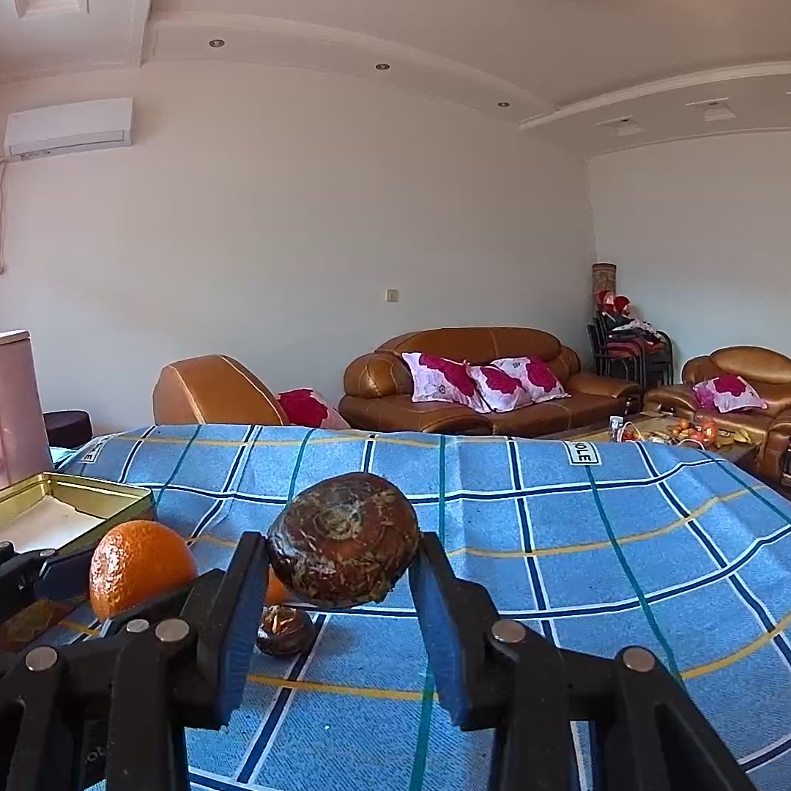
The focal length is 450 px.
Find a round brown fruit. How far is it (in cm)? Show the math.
Pixel: (344, 540)
Edge pixels: (294, 594), (396, 487)
Apparent span = sqrt((396 - 294)^2 + (594 - 487)^2) = 148 px
True span ≈ 3.8 cm
Depth = focal length * true span / apparent span = 450 * 3.8 / 148 = 11.6 cm
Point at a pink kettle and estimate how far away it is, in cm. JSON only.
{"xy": [2, 424], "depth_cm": 47.1}
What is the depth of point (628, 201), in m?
3.29
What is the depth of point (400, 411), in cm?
237.2
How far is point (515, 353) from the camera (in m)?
3.12
